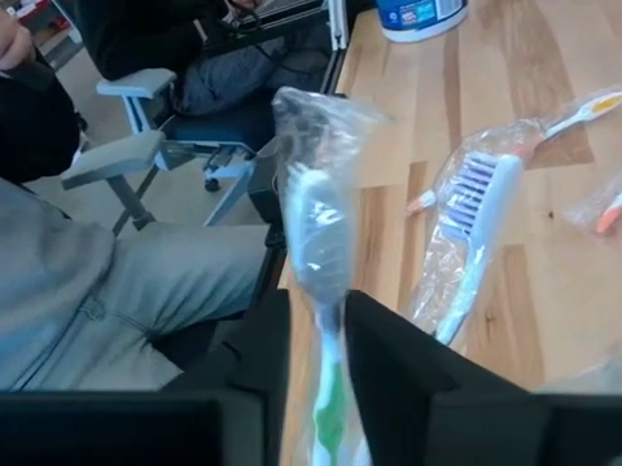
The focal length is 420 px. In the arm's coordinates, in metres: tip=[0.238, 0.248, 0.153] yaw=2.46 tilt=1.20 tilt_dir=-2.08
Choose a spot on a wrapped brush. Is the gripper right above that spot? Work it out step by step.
Wrapped brush: pixel (315, 246)
Spot straight below the gripper: (318, 306)
Gap right in the image ≈ 0.005 m
Gap up in the image ≈ 0.005 m
Image right, in the arm's axes = (cos(yaw), sin(yaw)) = (cos(2.46), sin(2.46)) = (-0.777, 0.630)
Image up, in the arm's axes = (-sin(yaw), cos(yaw)) = (-0.630, -0.777)
Move = gap right × image right + gap up × image up = 0.005 × (-0.777, 0.630) + 0.005 × (-0.630, -0.777) = (-0.007, -0.001) m
Target = tip + move = (0.238, 0.248) + (-0.007, -0.001) = (0.231, 0.247) m
Length of the move = √((-0.007)² + (-0.001)²) = 0.007 m
Lined up (within 0.02 m)? 0.007 < 0.02, so yes
